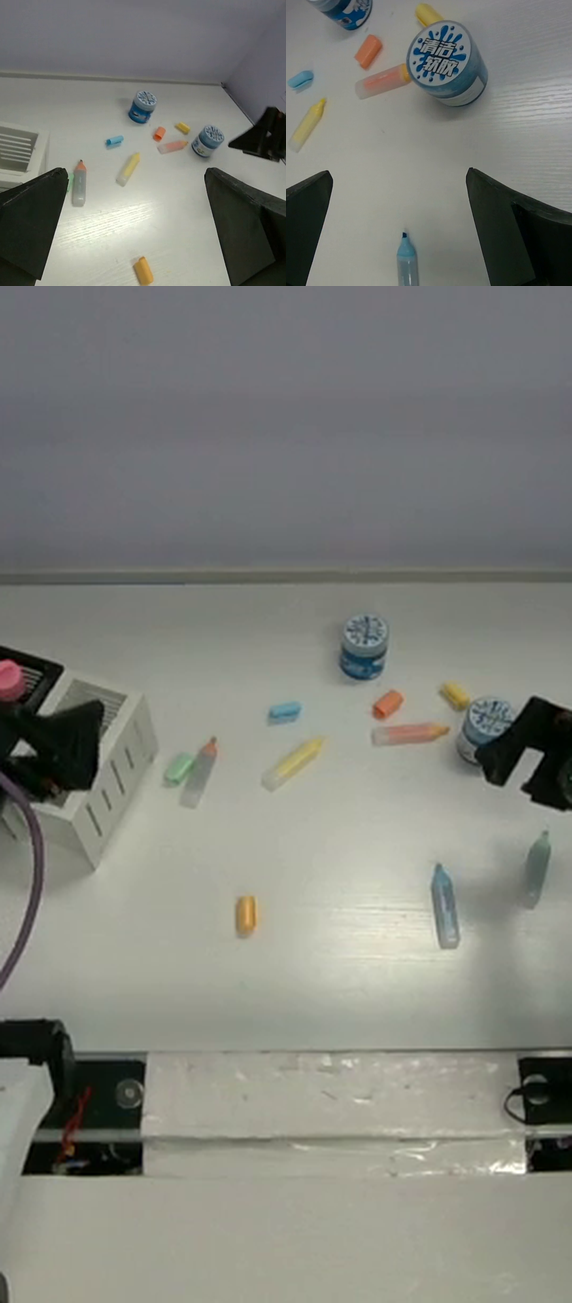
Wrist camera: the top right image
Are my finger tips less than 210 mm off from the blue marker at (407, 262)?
yep
